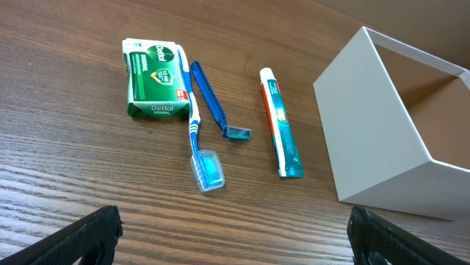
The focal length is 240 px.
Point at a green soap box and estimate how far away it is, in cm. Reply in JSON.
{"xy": [157, 95], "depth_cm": 21.7}
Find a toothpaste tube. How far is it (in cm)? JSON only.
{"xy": [291, 169], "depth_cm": 24.8}
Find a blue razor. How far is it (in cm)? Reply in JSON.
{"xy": [233, 132], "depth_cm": 24.5}
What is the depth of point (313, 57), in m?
0.412
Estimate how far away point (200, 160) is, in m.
0.215
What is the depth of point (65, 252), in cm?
6.6
